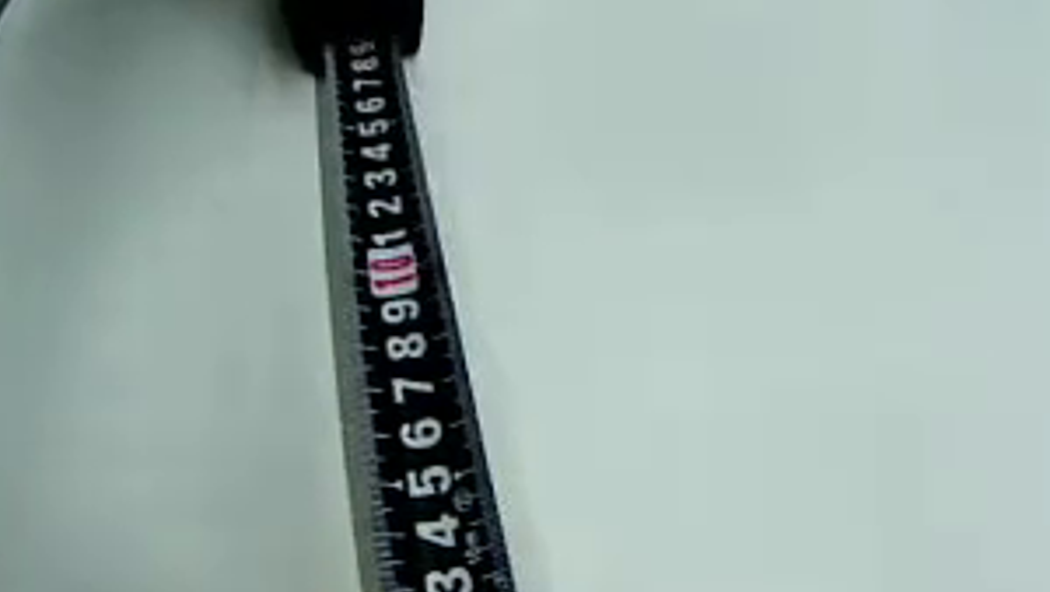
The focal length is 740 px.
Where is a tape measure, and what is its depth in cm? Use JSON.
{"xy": [432, 537], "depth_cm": 12.9}
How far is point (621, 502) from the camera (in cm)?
14.5
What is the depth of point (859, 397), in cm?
15.5
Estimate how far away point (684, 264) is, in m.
0.178
